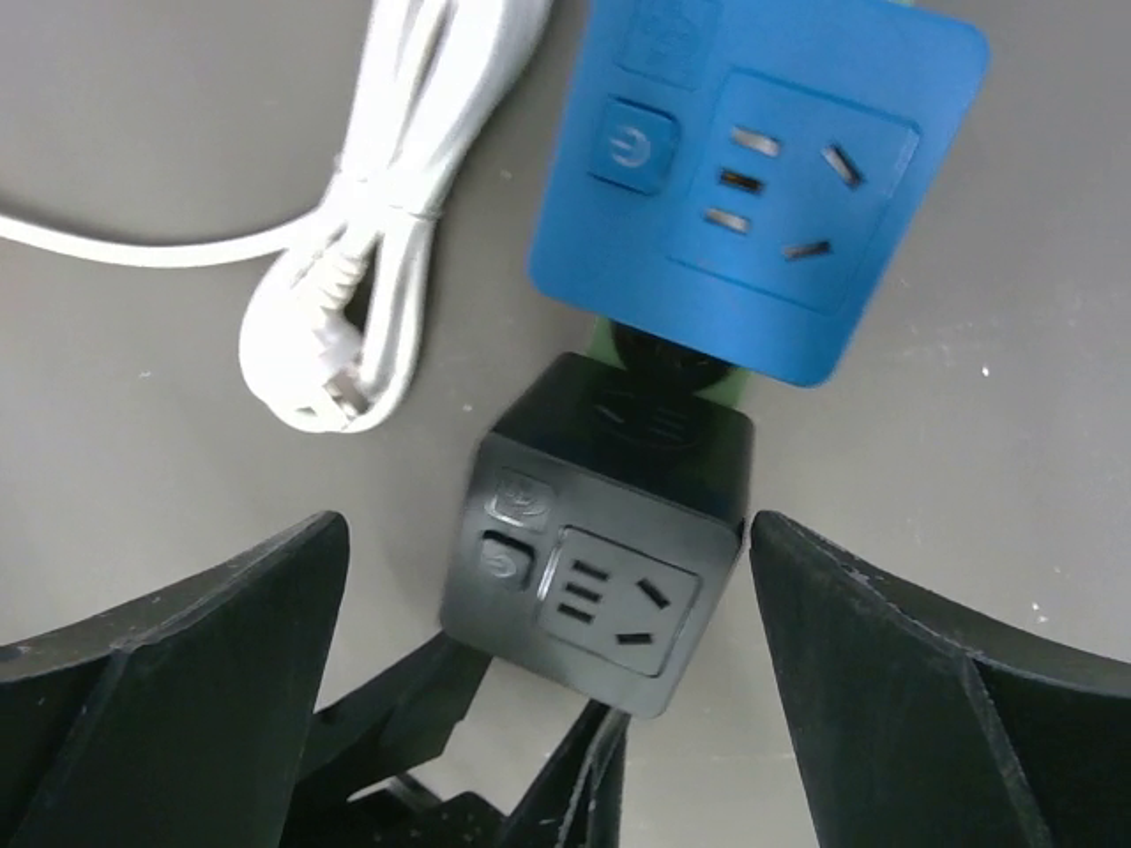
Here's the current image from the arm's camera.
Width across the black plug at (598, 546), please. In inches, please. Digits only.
2.3

